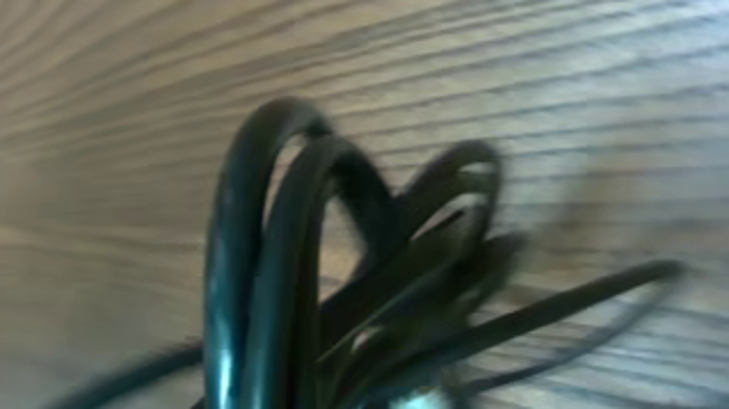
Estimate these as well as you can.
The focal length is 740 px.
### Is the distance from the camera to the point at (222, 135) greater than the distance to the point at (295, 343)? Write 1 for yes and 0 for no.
1

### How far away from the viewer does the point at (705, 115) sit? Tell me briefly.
Looks like 8.6 in.

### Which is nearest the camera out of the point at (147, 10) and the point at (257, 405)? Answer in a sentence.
The point at (257, 405) is nearer the lens.

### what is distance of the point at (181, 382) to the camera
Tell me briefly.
Roughly 13.0 in from the viewpoint.

